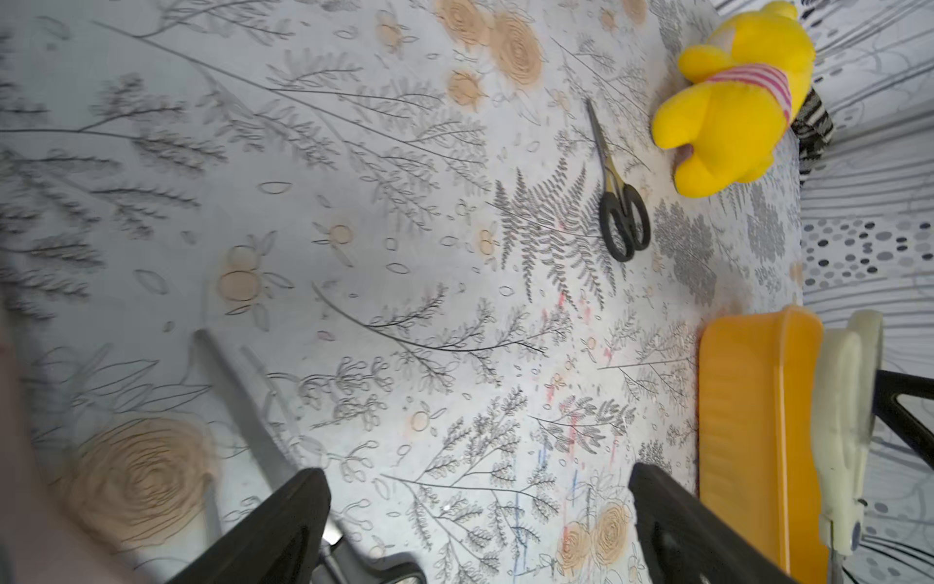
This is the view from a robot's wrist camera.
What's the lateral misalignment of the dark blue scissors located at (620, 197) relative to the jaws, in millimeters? About 117 mm to the right, I think.
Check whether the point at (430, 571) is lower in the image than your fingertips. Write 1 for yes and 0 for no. 1.
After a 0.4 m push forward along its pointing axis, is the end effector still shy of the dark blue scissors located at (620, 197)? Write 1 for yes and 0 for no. 0
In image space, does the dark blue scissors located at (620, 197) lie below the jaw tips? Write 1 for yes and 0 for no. 0.
